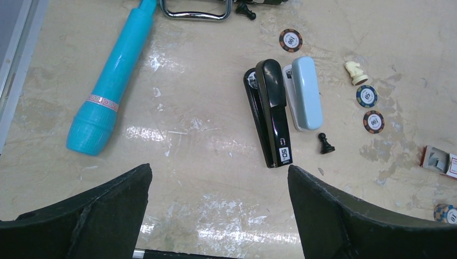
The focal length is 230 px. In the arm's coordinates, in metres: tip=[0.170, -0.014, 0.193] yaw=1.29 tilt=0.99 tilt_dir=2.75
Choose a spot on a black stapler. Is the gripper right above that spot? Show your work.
Black stapler: at (264, 82)
Going straight down, the gripper lands at: (202, 166)
Gap right in the picture: about 0.070 m
Gap up in the picture: about 0.106 m
Picture right, in the arm's axes = (cos(yaw), sin(yaw)) = (cos(1.29), sin(1.29)) = (0.277, 0.961)
Picture up, in the arm's axes = (-sin(yaw), cos(yaw)) = (-0.961, 0.277)
Move = gap right * picture right + gap up * picture up = 0.070 * (0.277, 0.961) + 0.106 * (-0.961, 0.277) = (-0.082, 0.097) m
Goal = tip + move = (0.170, -0.014) + (-0.082, 0.097) = (0.088, 0.083) m
Distance to move = sqrt((-0.082)^2 + 0.097^2) = 0.127 m
Lined up (within 0.02 m)? 0.127 >= 0.02, so no
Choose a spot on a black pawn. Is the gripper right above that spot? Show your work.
Black pawn: at (327, 148)
Going straight down, the gripper lands at: (202, 166)
Gap right in the picture: about 0.188 m
Gap up in the picture: about 0.027 m
Picture right, in the arm's axes = (cos(yaw), sin(yaw)) = (cos(1.29), sin(1.29)) = (0.277, 0.961)
Picture up, in the arm's axes = (-sin(yaw), cos(yaw)) = (-0.961, 0.277)
Move = gap right * picture right + gap up * picture up = 0.188 * (0.277, 0.961) + 0.027 * (-0.961, 0.277) = (0.026, 0.188) m
Goal = tip + move = (0.170, -0.014) + (0.026, 0.188) = (0.196, 0.174) m
Distance to move = sqrt(0.026^2 + 0.188^2) = 0.190 m
Lined up (within 0.02 m)? 0.190 >= 0.02, so no
